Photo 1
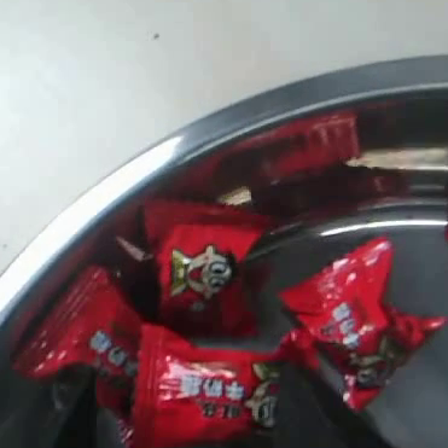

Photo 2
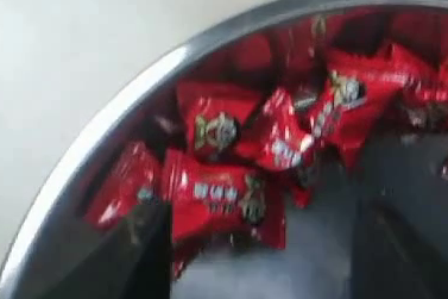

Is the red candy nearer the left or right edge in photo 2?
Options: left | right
left
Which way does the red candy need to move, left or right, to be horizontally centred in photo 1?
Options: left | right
left
